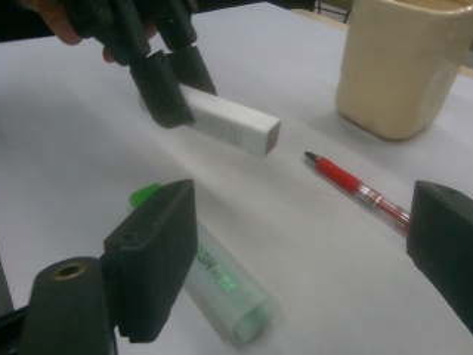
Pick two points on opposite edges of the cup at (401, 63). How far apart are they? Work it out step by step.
Actual span ≈ 9.5 cm
Edges: (343, 53), (455, 73)
Span in the image = √((455 - 343)² + (73 - 53)²) = 114 px
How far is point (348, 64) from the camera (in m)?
0.28
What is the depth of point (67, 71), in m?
0.36
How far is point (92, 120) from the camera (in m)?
0.29
